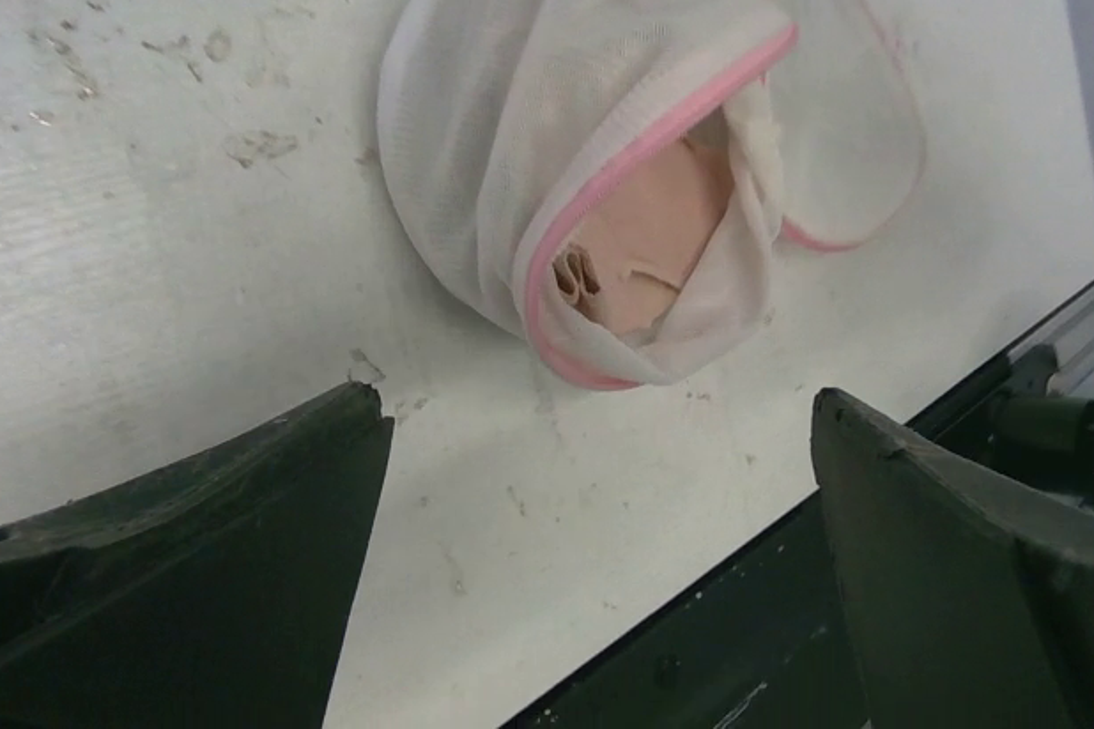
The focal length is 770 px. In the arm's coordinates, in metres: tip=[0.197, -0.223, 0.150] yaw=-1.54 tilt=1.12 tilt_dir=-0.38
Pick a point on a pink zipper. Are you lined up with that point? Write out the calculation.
Pink zipper: at (758, 61)
Where the gripper would land if it went straight down: (348, 389)
Gap right in the picture ≈ 0.058 m
Gap up in the picture ≈ 0.087 m
Picture right, in the arm's axes = (cos(yaw), sin(yaw)) = (cos(-1.54), sin(-1.54)) = (0.031, -1.000)
Picture up, in the arm's axes = (-sin(yaw), cos(yaw)) = (1.000, 0.031)
Move = gap right × picture right + gap up × picture up = 0.058 × (0.031, -1.000) + 0.087 × (1.000, 0.031) = (0.089, -0.055) m
Goal = tip + move = (0.197, -0.223) + (0.089, -0.055) = (0.286, -0.278) m
Distance to move = √(0.089² + (-0.055)²) = 0.105 m
Lined up (within 0.02 m)? 0.105 ≥ 0.02, so no
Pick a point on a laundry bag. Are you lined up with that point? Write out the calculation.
Laundry bag: at (595, 69)
Where the gripper would land if it went straight down: (348, 389)
Gap right in the picture ≈ 0.021 m
Gap up in the picture ≈ 0.081 m
Picture right, in the arm's axes = (cos(yaw), sin(yaw)) = (cos(-1.54), sin(-1.54)) = (0.031, -1.000)
Picture up, in the arm's axes = (-sin(yaw), cos(yaw)) = (1.000, 0.031)
Move = gap right × picture right + gap up × picture up = 0.021 × (0.031, -1.000) + 0.081 × (1.000, 0.031) = (0.082, -0.018) m
Goal = tip + move = (0.197, -0.223) + (0.082, -0.018) = (0.279, -0.241) m
Distance to move = √(0.082² + (-0.018)²) = 0.084 m
Lined up (within 0.02 m)? 0.084 ≥ 0.02, so no
